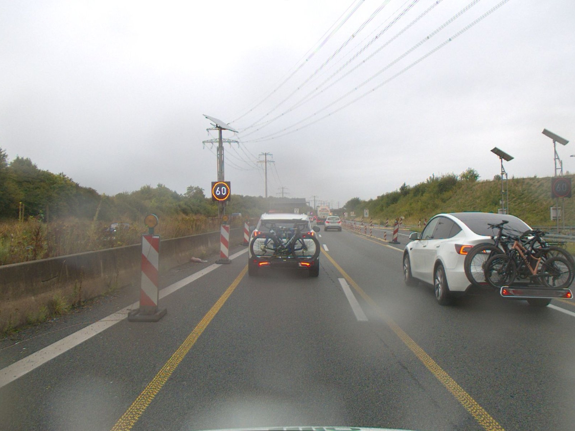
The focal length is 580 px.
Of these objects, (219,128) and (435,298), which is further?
(219,128)

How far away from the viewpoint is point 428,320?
28.4 ft

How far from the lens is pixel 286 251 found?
13.5m

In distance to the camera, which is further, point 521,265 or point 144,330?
point 521,265

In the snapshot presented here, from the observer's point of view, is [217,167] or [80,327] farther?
[217,167]

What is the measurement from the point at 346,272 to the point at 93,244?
6.78 m

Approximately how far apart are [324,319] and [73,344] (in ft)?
11.8

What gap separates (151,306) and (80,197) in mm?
74401

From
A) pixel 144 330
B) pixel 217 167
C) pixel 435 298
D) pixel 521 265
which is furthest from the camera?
pixel 217 167

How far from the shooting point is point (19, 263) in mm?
8443

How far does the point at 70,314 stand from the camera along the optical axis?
8798 mm

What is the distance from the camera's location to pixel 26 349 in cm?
657

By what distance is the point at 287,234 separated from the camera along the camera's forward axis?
14049mm

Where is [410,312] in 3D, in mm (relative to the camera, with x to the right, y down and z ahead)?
(1971, 1479, 9287)

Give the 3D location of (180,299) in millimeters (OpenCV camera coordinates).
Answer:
(-1944, 1456, 10587)

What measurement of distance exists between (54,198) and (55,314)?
67.8 metres

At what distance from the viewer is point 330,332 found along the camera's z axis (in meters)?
7.76

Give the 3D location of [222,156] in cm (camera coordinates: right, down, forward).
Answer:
(-390, -339, 3509)

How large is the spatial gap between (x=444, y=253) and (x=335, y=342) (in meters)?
4.07

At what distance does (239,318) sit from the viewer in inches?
343

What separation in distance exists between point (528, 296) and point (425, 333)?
143cm

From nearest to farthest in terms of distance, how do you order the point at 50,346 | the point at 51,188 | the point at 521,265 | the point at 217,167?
the point at 50,346 < the point at 521,265 < the point at 217,167 < the point at 51,188

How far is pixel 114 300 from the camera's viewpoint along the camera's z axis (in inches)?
406
